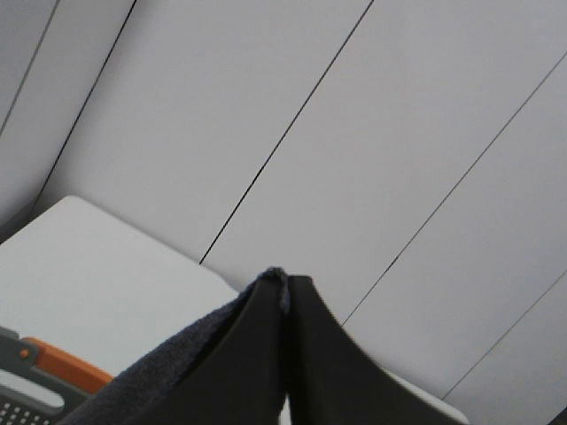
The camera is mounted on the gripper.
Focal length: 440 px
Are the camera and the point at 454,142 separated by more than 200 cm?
no
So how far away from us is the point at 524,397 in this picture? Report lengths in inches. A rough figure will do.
Approximately 51 in.
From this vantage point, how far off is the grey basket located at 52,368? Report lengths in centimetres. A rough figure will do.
I'd estimate 43 cm.
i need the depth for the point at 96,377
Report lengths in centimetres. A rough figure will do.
It's 43 cm away.
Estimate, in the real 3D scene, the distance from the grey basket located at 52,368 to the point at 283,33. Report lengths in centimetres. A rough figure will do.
About 73 cm.
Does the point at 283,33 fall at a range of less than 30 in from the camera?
no
